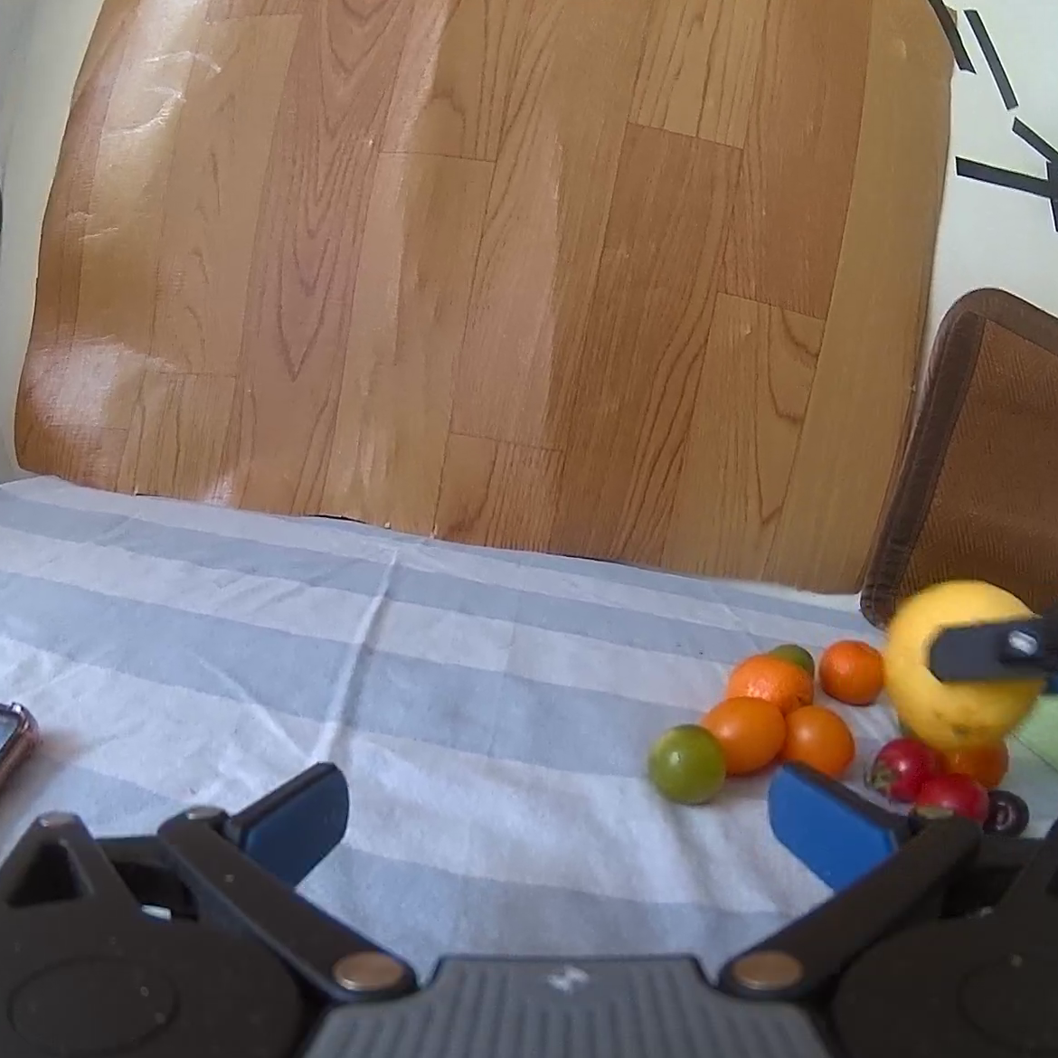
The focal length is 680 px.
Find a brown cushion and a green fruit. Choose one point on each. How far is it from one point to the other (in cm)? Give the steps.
Brown cushion: pixel (1031, 462), depth ≈ 48.7 cm
Green fruit: pixel (687, 762), depth ≈ 22.2 cm
Difference across the image ≈ 41.6 cm
Depth difference = 48.7 - 22.2 = 26.5 cm
Distance = √(difference across the image² + depth difference²) = √(41.6² + 26.5²) = 49.3 cm
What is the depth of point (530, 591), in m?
0.409
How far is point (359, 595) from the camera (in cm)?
34.5
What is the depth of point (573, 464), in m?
0.498
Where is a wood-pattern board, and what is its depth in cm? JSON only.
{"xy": [461, 263], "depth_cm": 44.1}
